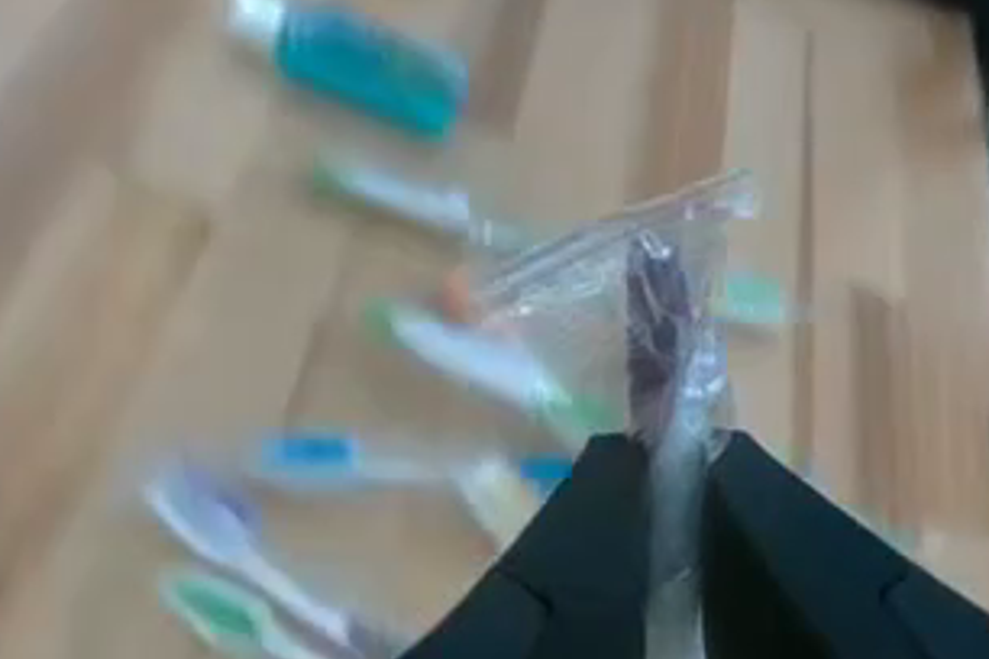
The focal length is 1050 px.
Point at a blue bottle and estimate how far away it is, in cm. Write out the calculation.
Location: (382, 72)
Edges: (226, 7), (461, 105)
Apparent size = sqrt((461 - 226)^2 + (105 - 7)^2) = 255 px
Physical size: about 9.4 cm
Depth = focal length * physical size / apparent size = 1050 * 9.4 / 255 = 38.7 cm
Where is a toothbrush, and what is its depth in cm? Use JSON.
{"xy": [224, 612], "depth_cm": 27.7}
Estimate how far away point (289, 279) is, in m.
0.344
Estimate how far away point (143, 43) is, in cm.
38.4
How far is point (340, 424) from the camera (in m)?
0.320
